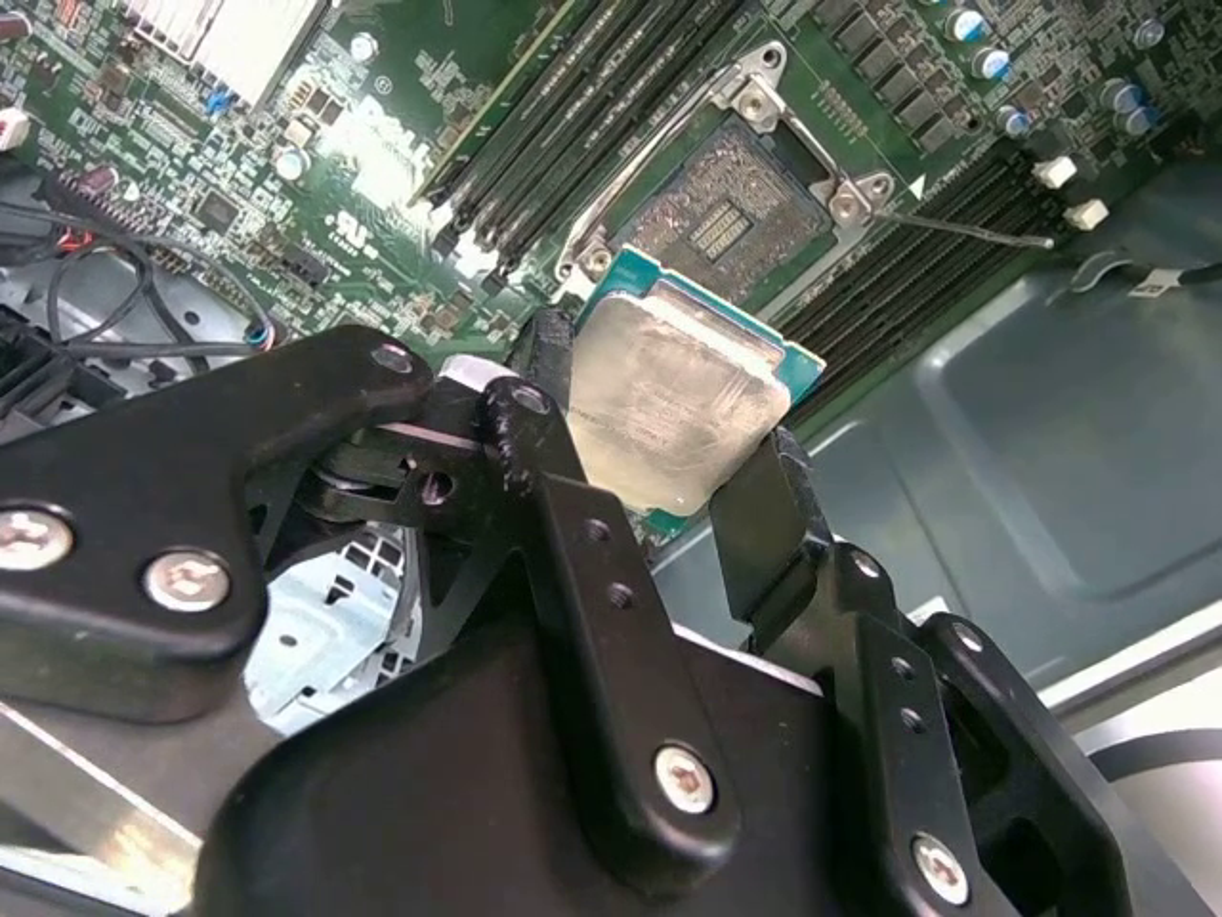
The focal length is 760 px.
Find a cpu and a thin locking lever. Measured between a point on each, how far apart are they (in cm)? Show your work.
Cpu: at (673, 398), depth ≈ 14.4 cm
Thin locking lever: at (976, 234), depth ≈ 25.4 cm
Difference in the image plane ≈ 12.9 cm
Depth difference = 25.4 − 14.4 = 11.0 cm
Straight-line distance = √(difference in the image plane² + depth difference²) = √(12.9² + 11.0²) = 17.0 cm
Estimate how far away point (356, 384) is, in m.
0.096
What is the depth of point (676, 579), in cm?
32.6
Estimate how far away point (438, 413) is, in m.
0.110
